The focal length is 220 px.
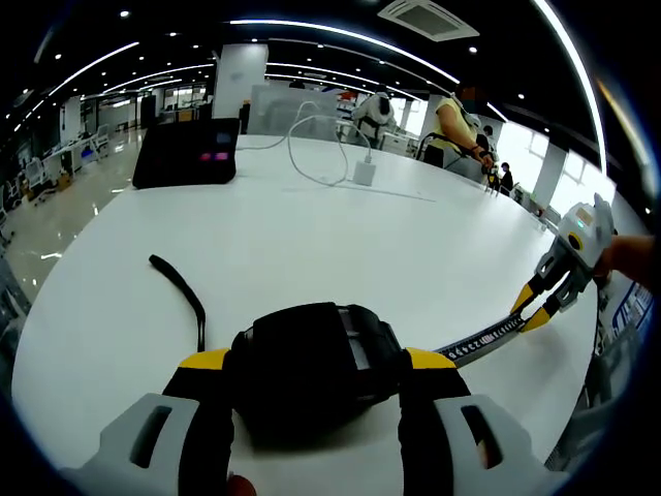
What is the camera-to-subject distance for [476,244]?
0.384 m

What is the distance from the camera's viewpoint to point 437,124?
1.193 meters

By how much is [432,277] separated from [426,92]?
7269 millimetres

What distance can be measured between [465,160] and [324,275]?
1529 millimetres

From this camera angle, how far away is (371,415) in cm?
12.5

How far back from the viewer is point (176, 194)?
13.16 inches

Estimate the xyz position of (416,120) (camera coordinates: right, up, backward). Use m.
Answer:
(2.751, 3.926, -5.311)

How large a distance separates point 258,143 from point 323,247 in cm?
68.4

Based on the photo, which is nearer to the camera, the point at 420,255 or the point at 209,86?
the point at 420,255

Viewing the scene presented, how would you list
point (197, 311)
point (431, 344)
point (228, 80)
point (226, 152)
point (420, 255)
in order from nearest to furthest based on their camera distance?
1. point (197, 311)
2. point (431, 344)
3. point (420, 255)
4. point (226, 152)
5. point (228, 80)

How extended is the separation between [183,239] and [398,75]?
6.950 m

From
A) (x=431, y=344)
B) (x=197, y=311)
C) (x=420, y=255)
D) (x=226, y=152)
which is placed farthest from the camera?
(x=226, y=152)

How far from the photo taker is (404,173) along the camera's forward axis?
0.751 meters

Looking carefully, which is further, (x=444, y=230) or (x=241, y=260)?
(x=444, y=230)

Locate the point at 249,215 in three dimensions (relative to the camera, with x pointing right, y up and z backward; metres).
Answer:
(-0.113, 0.054, -0.312)

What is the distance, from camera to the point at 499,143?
399.3 centimetres

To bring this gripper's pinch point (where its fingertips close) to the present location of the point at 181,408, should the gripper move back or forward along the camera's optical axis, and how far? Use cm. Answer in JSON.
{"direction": "back", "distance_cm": 6.7}

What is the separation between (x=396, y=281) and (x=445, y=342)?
0.094 metres

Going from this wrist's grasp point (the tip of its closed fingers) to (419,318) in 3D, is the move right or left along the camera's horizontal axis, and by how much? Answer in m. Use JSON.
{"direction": "right", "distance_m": 0.096}

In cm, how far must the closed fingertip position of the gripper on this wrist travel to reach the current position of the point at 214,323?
11.2

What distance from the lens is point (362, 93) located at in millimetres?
5399

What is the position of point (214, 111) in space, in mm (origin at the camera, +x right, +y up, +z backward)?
(-2455, 3107, -3672)

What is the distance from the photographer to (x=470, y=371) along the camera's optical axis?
155 millimetres

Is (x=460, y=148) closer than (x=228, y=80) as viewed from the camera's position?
Yes

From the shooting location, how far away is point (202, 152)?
35.0 centimetres

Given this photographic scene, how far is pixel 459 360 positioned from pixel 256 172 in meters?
0.513

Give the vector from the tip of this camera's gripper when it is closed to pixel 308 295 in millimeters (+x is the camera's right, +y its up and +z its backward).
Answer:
(-20, 15, -97)
